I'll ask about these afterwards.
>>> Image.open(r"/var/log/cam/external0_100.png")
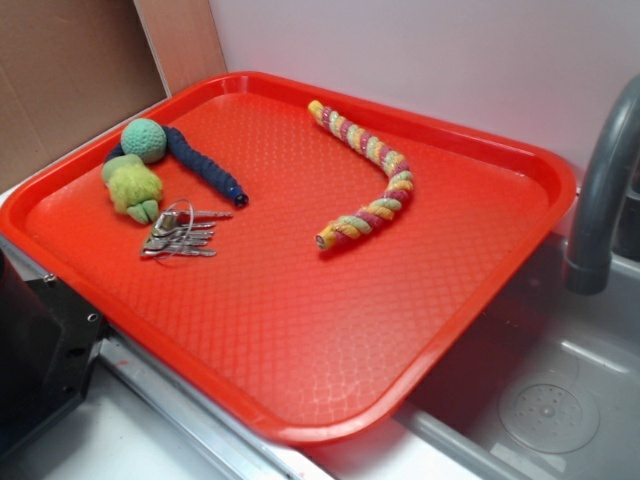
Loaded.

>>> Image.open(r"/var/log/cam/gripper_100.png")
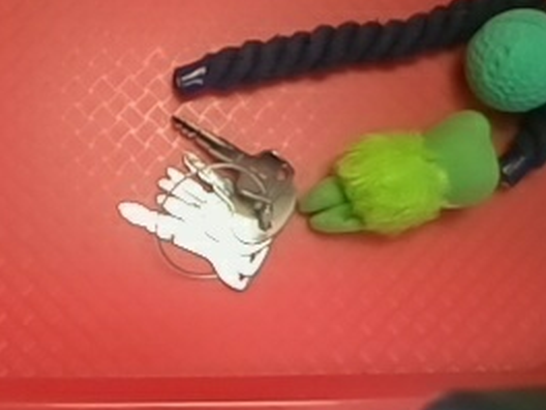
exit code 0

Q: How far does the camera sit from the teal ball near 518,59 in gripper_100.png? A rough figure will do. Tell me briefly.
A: Maybe 277mm.
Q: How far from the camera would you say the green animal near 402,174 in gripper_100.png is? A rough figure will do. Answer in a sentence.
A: It's roughly 267mm from the lens.
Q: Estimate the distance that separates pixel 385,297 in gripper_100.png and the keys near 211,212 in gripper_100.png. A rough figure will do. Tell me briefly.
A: Looks like 81mm.
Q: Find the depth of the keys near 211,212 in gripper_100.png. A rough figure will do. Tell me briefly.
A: About 284mm from the camera.
